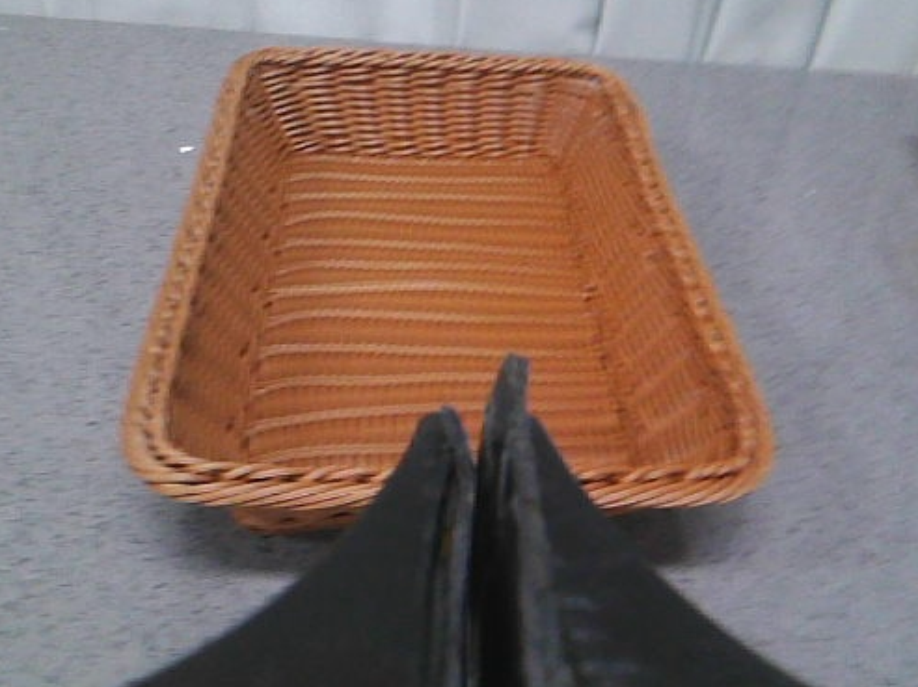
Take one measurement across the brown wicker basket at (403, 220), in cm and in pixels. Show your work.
Actual size ≈ 24.3 cm
Opposite edges: (161, 289), (714, 289)
Size in pixels = 714 - 161 = 553 px
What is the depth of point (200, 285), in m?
0.402
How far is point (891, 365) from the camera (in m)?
0.492
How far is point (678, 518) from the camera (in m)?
0.398
